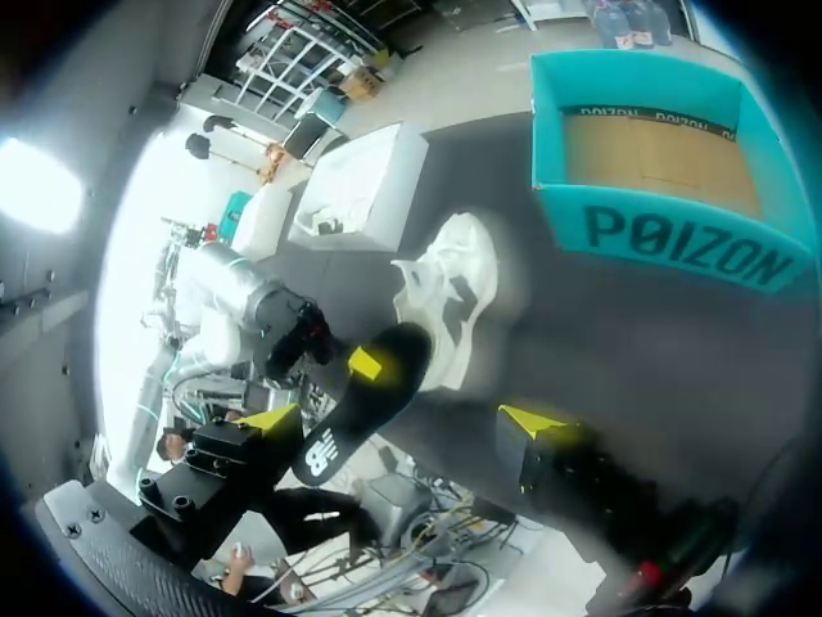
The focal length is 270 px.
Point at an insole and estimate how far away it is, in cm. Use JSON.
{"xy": [369, 404], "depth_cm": 31.0}
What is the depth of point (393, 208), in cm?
52.9
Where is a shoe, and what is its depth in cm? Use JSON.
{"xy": [452, 283], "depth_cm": 37.2}
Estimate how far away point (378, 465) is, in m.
1.42
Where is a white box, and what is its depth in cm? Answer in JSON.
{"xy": [361, 187], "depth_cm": 67.3}
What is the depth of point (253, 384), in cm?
183.6
